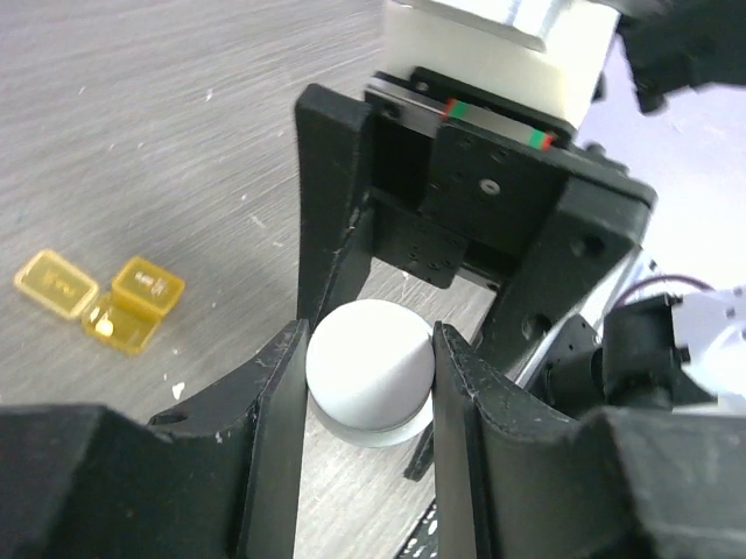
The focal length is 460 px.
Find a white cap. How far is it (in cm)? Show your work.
Location: (371, 355)
Edge pixels: (370, 299), (370, 446)
Size in pixels = 446 - 299 = 147 px
True size ≈ 4.4 cm
Depth = focal length × true size / size in pixels = 460 × 4.4 / 147 = 13.8 cm
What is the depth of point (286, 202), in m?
0.410
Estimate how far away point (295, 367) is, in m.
0.113
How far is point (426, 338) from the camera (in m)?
0.136
